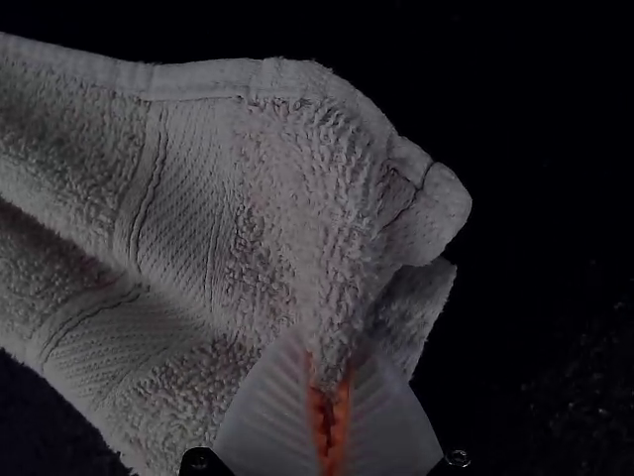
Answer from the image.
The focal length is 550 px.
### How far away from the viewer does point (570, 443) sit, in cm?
Approx. 14.3 cm.

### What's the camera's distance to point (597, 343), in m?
Approx. 0.139 m.

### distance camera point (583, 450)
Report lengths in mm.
Approx. 142 mm.

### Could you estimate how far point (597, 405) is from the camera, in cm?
Approx. 14.1 cm.

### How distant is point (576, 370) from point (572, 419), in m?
Approx. 0.016 m.

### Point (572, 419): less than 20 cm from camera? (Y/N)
Y.

